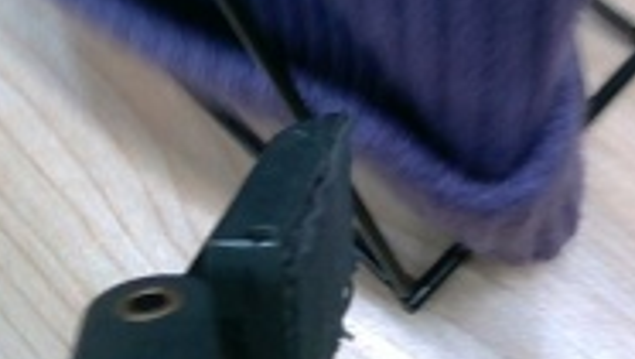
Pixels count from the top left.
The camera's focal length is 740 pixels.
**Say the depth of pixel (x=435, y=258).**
Roughly 0.173 m.

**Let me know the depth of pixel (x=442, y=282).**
Roughly 0.171 m.

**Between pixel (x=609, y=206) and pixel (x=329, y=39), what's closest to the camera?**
Pixel (x=329, y=39).

